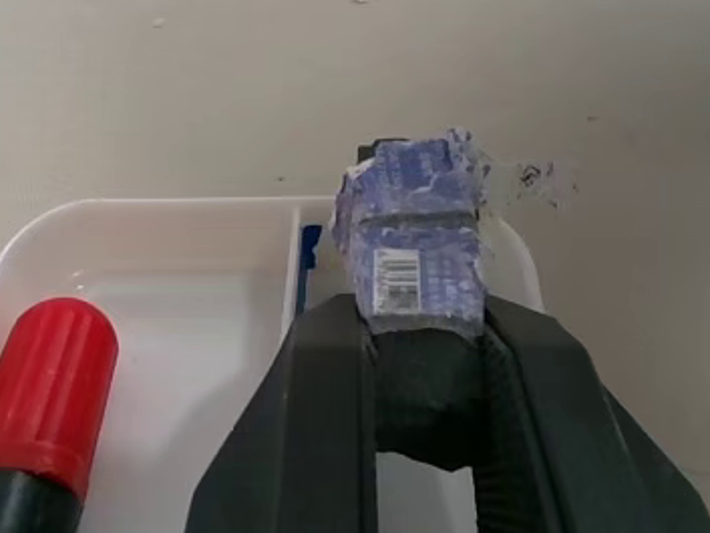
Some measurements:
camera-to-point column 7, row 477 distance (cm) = 10.2
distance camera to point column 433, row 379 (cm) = 8.6
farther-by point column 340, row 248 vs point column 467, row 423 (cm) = 2.2
